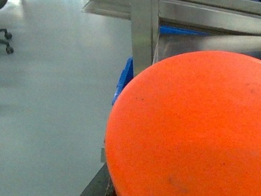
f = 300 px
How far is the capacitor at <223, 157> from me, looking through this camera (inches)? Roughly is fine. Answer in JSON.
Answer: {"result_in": 2}
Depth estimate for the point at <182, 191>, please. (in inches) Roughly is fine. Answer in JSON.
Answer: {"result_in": 2}
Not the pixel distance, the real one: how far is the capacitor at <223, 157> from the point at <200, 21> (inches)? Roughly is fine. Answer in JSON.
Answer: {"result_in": 27}
